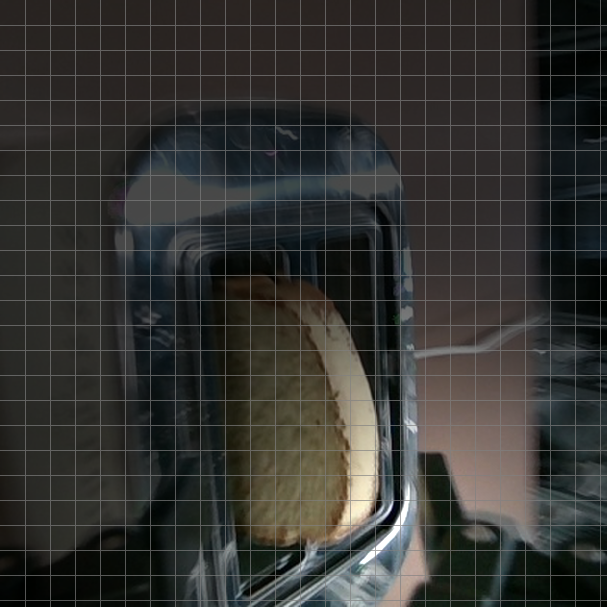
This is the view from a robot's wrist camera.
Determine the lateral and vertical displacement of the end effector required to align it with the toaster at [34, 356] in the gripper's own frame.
0.128 metres left, 0.010 metres up.
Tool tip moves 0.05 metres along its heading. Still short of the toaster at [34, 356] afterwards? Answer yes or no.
Yes.
